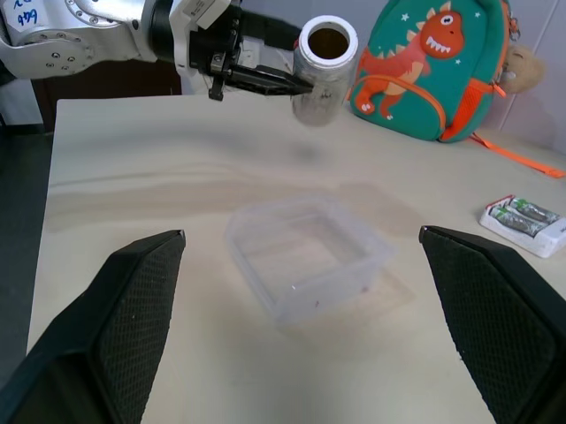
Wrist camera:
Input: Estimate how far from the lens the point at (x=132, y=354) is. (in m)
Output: Approximately 0.066 metres.
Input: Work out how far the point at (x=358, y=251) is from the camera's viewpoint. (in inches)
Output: Its depth is about 12.8 inches.
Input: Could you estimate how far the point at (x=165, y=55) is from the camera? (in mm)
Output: About 296 millimetres.
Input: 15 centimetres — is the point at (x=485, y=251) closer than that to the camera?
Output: yes
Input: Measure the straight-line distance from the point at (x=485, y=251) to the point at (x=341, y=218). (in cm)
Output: Roughly 28.9 centimetres.
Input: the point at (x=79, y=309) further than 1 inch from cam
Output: yes
